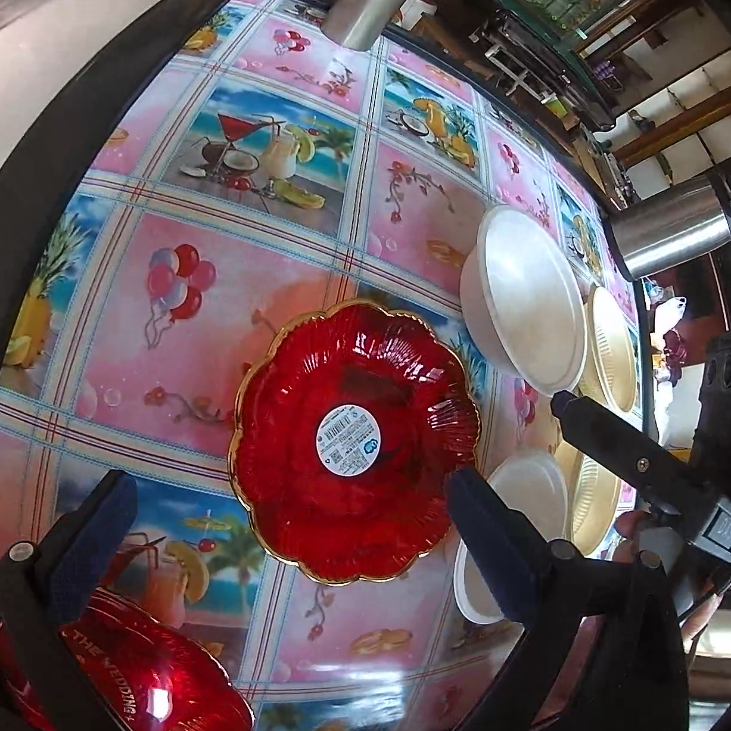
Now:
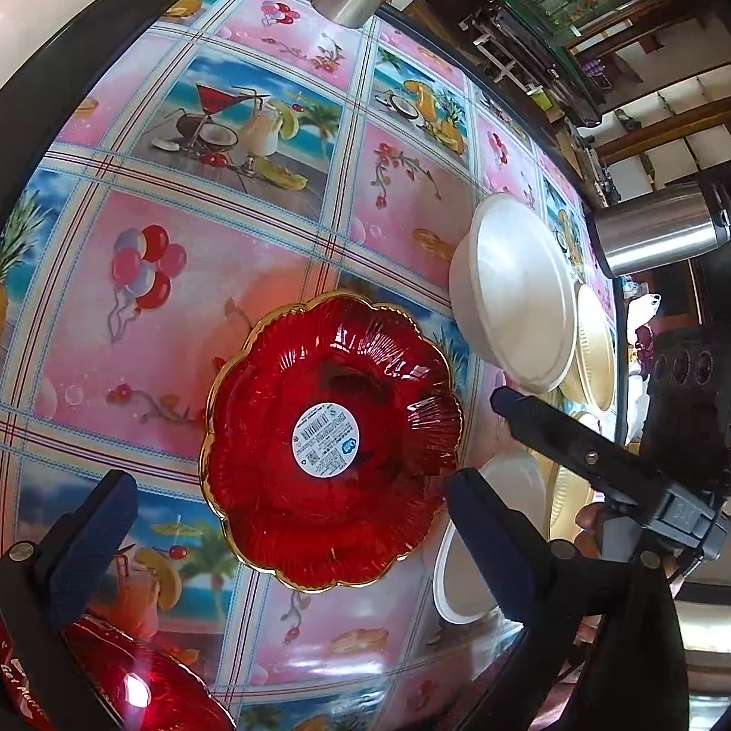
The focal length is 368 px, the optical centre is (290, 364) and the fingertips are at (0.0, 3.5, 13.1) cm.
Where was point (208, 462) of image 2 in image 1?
[236, 459]
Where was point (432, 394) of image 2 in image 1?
[448, 396]
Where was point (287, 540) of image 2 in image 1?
[312, 534]
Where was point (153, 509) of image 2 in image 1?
[184, 503]
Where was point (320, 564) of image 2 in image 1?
[343, 558]
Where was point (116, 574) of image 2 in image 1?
[146, 565]
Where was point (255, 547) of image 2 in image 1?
[281, 541]
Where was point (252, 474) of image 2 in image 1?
[277, 471]
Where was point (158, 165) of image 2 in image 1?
[187, 189]
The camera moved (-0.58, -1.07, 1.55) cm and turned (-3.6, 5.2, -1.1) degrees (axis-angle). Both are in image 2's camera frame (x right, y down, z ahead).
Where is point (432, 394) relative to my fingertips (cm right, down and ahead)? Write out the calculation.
In image 1: (448, 396)
Lens distortion: too large to triangulate
Estimated depth: about 22.0 cm
Right of the camera: about 8.9 cm
Down from the camera: about 1.9 cm
Offset = (right, down, depth) - fingertips = (8.9, 1.9, 22.0) - (0.0, 3.5, 13.1) = (8.9, -1.6, 8.9) cm
Between the fingers? no
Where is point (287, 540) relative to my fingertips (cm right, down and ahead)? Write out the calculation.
In image 1: (312, 534)
Lens distortion: noticeable, but triangulation still works here
With the camera's turn undone = (312, 534) rotated by (3.6, -5.2, 1.1) degrees = (275, 507)
Parallax in y = 507 - 540 = -33 px
Pixels from centre = 507 - 364 = 143 px
Depth = (focal length * move down - pixels from centre * move ahead) / parallax = (368 * (-1.07) - 143 * 1.55) / (-33) = (-393.76 - 221.65) / (-33) = -615.41 / (-33) = 18.6 cm
Right of the camera: about -0.2 cm
Down from the camera: about 9.6 cm
Offset = (right, down, depth) - fingertips = (-0.2, 9.6, 18.6) - (0.0, 3.5, 13.1) = (-0.2, 6.1, 5.5) cm
Between the fingers? no
